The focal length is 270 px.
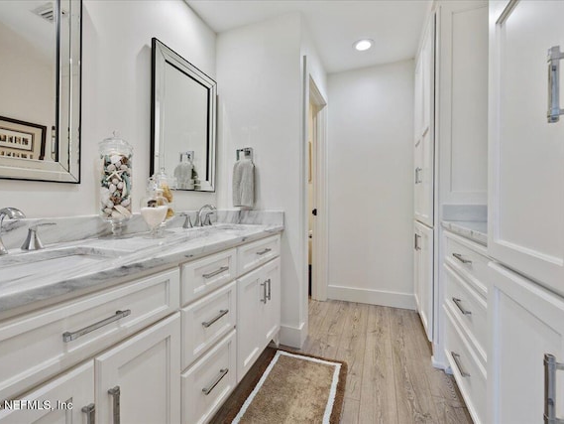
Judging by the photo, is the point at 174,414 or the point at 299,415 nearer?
the point at 174,414

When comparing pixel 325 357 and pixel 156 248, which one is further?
pixel 325 357

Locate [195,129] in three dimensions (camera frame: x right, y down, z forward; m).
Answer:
(-0.63, -0.60, 1.94)

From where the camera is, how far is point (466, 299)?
4.10 ft

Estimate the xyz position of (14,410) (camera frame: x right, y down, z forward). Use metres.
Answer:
(-0.54, 0.40, 0.53)

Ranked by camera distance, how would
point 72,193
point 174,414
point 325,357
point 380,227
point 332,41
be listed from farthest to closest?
point 380,227, point 332,41, point 325,357, point 72,193, point 174,414

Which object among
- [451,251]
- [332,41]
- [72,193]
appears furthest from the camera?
[332,41]

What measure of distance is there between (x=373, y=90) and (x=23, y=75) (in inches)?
107

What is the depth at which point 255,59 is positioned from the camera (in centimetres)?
206

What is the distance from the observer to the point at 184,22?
1.85 metres

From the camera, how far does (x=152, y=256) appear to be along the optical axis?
0.85m

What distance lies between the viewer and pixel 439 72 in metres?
1.69

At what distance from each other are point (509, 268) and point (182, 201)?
1.75 m

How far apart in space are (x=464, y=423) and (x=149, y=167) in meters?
2.12

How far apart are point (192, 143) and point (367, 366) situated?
75.3 inches

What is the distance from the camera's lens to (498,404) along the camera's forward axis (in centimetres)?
82

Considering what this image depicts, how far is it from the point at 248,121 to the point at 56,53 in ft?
3.88

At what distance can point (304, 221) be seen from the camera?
6.63 ft

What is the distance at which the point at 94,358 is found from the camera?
69cm

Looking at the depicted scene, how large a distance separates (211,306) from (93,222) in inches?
26.4

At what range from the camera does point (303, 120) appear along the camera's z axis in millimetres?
1973

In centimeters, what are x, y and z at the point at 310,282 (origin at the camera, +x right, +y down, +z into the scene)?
(34, 83, 315)

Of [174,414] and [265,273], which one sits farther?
[265,273]
